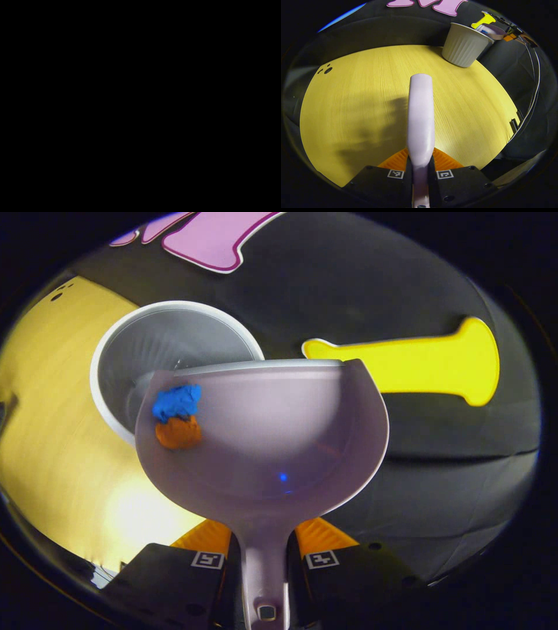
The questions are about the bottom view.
What's nearer the camera in this picture, the dustpan at pixel x=273, y=444 or the blue scrap at pixel x=177, y=403?
That's the blue scrap.
What's nearer the camera in this picture, the orange scrap at pixel x=177, y=433 or the bin at pixel x=146, y=351?
That's the orange scrap.
What's nearer the camera in this picture, the point at x=321, y=450 or the point at x=282, y=307?
That's the point at x=321, y=450.
